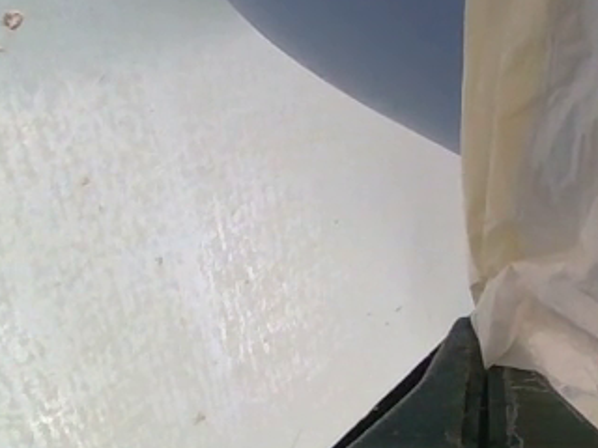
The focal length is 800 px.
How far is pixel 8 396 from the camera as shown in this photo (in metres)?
0.238

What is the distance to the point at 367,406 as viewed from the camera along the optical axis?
1.336 feet

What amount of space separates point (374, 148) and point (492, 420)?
230 millimetres

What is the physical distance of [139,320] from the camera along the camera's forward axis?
263mm

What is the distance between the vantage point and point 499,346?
0.389 ft

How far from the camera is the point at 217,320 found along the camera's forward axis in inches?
11.41

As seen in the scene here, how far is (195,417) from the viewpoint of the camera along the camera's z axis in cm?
30.4

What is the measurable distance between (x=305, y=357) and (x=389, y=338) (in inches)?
2.60

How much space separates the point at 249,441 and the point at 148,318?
0.316 ft

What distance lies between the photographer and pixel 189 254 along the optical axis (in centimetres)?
26.6

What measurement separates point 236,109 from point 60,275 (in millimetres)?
68

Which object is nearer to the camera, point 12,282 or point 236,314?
point 12,282

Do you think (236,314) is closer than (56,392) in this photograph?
No

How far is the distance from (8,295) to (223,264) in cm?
7.3

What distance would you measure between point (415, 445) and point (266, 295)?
0.720ft

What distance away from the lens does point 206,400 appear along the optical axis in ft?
0.998

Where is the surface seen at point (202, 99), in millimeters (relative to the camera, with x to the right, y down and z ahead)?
(-26, -35, 243)

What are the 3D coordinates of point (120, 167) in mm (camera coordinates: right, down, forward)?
(-46, -15, 233)

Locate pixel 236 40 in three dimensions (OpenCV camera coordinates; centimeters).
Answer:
(-1.6, -5.3, 24.3)

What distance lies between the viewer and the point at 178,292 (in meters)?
0.270
